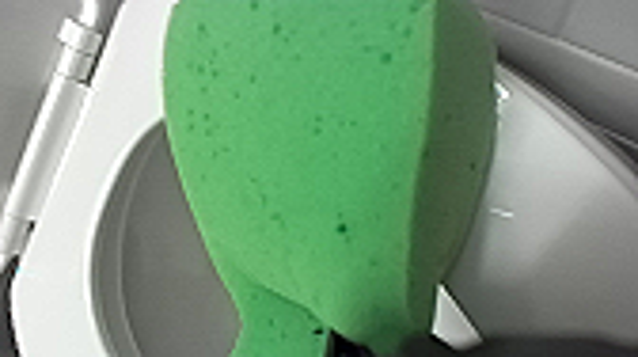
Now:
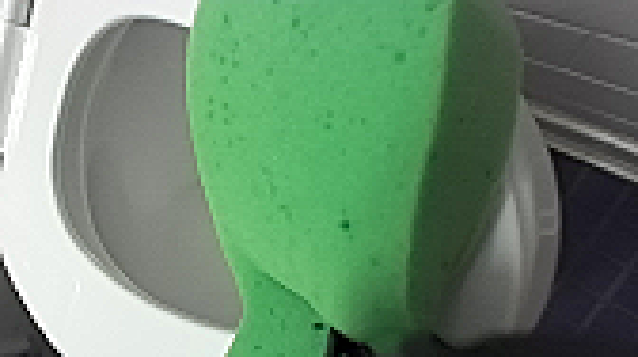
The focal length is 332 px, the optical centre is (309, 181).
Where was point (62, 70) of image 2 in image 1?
[121, 147]
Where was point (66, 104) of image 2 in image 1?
[118, 183]
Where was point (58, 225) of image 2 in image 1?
[91, 327]
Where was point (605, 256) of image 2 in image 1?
out of view
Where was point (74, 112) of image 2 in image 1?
[125, 190]
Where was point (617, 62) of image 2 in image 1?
out of view
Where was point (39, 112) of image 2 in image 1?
[87, 188]
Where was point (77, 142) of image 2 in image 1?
[123, 221]
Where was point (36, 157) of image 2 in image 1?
[75, 238]
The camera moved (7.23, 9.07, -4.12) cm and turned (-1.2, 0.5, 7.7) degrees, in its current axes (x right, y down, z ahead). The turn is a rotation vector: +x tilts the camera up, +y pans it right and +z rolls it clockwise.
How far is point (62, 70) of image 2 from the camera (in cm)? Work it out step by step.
Same point in image 1: (121, 147)
Lens distortion: small
With the camera's turn undone = (121, 147) rotated by (1.2, -0.5, -7.7) degrees = (114, 166)
Parallax in y = 166 - 70 = 96 px
Pixels from centre = 166 - 181 = -15 px
Depth = (focal length * move down - pixels from centre * move ahead) / parallax = (332 * 9.07 - (-15) * (-4.12)) / 96 = (3011.24 - 61.8) / 96 = 2949.44 / 96 = 30.7 cm
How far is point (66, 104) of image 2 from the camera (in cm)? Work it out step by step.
Same point in image 1: (118, 183)
Lens distortion: small
With the camera's turn undone = (118, 183) rotated by (1.2, -0.5, -7.7) degrees = (116, 202)
Parallax in y = 202 - 104 = 98 px
Pixels from centre = 202 - 181 = 21 px
Depth = (focal length * move down - pixels from centre * move ahead) / parallax = (332 * 9.07 - 21 * (-4.12)) / 98 = (3011.24 - (-86.52)) / 98 = 3097.76 / 98 = 31.6 cm
